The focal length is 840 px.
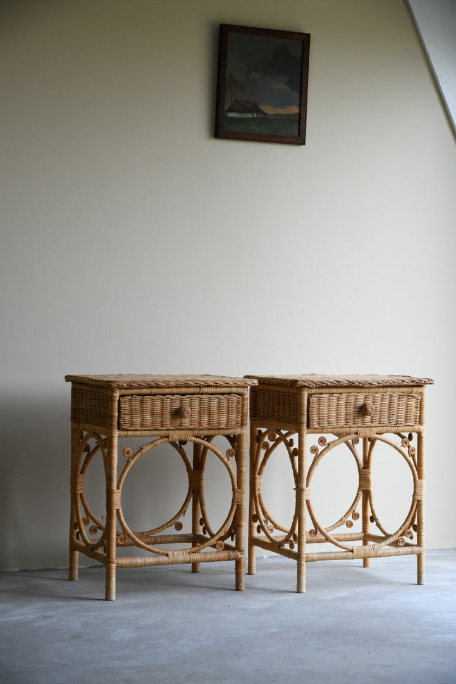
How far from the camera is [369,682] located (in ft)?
6.19

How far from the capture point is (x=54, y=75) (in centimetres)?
295

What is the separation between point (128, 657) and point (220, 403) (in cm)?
85

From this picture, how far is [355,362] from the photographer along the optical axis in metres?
3.29

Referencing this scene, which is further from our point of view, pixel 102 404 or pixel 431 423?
pixel 431 423

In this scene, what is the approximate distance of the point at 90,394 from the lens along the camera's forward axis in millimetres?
2602

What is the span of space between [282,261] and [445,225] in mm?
724

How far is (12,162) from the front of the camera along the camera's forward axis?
9.54 feet

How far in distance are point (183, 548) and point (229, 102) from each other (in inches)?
65.2

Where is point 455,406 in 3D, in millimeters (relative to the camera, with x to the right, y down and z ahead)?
(927, 264, 3426)

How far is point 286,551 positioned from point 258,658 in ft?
2.45

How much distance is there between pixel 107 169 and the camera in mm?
3018

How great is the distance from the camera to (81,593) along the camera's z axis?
2592mm

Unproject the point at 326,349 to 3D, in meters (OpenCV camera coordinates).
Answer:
(0.38, 0.03, 3.26)

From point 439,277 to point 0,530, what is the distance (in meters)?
1.95

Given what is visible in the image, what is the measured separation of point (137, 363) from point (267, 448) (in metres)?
0.56

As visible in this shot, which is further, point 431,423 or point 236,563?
point 431,423

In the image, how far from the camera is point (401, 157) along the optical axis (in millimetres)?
3379

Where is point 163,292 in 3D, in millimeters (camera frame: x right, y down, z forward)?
(-236, -181, 3076)

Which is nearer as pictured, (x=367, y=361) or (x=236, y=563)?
(x=236, y=563)

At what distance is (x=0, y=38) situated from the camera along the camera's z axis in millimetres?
2889
